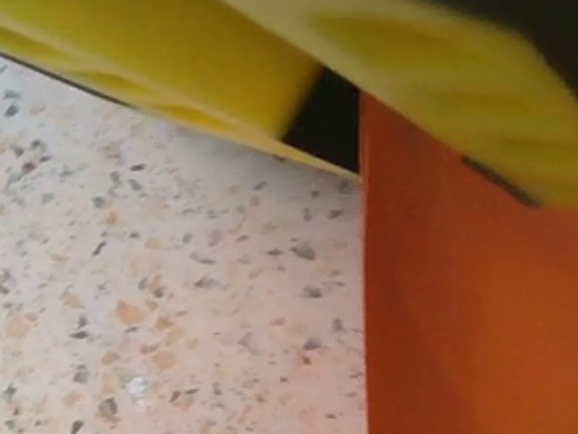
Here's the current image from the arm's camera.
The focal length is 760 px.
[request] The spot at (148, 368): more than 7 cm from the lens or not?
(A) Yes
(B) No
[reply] A
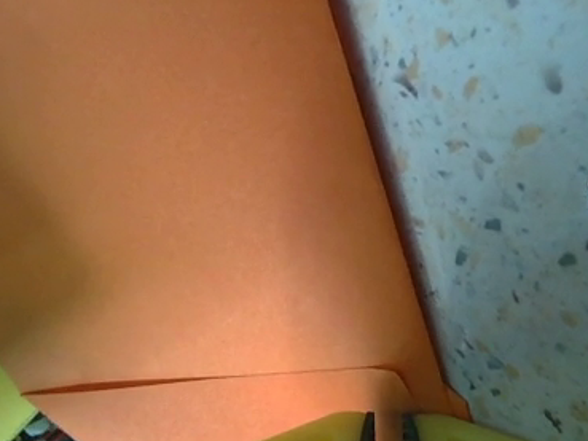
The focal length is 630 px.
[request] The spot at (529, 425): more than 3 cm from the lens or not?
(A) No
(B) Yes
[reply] B
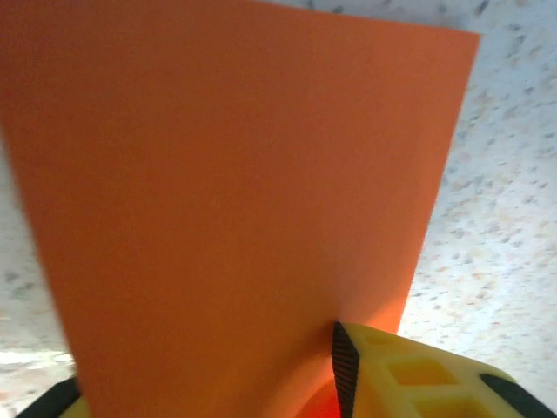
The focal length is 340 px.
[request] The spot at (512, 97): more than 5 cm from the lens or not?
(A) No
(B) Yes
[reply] B
